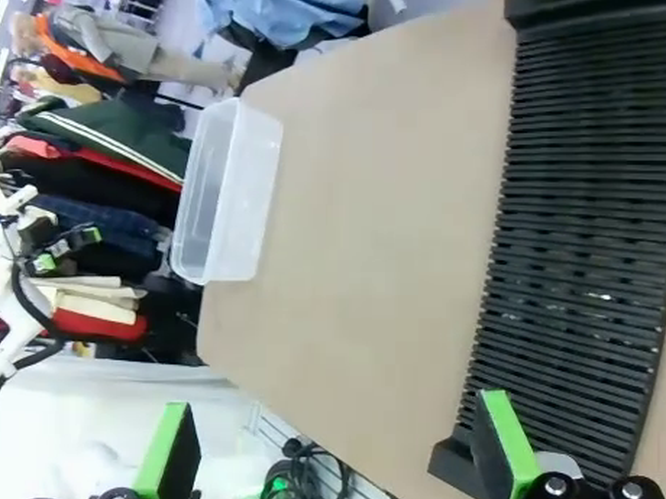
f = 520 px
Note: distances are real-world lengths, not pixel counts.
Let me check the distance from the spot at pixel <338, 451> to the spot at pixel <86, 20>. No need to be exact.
~298 cm
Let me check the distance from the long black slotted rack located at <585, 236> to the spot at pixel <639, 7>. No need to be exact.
~21 cm
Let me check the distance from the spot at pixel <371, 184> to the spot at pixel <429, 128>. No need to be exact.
~12 cm
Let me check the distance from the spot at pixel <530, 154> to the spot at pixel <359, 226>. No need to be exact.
~28 cm
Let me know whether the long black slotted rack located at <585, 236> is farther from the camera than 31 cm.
Yes
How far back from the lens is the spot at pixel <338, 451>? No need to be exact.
~65 cm
